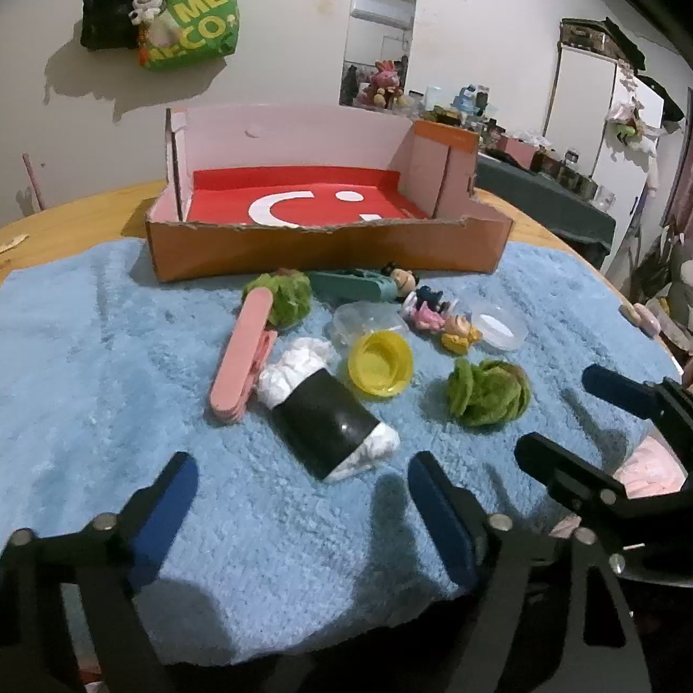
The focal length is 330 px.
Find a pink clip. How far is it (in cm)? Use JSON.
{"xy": [249, 345], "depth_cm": 14.1}
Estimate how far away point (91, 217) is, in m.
0.313
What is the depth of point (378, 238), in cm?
19.0
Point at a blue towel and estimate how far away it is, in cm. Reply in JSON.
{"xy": [83, 376], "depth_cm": 14.5}
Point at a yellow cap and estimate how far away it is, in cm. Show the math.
Location: (380, 357)
Edges: (380, 331), (380, 396)
Size in the image = 396 - 331 = 65 px
Actual size ≈ 3.0 cm
Distance = focal length * actual size / size in the image = 330 * 3.0 / 65 = 15.2 cm
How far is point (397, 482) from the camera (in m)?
0.122
